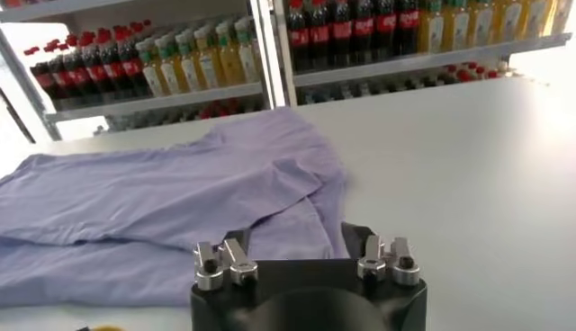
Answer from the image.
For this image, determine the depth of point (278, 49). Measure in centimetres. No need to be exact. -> 96cm
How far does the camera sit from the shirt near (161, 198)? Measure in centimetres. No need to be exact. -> 37cm
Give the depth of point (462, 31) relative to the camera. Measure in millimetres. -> 938mm
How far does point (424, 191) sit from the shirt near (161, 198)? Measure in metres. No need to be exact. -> 0.31m
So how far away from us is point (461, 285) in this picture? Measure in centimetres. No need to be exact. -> 22cm
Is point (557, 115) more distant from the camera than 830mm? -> no
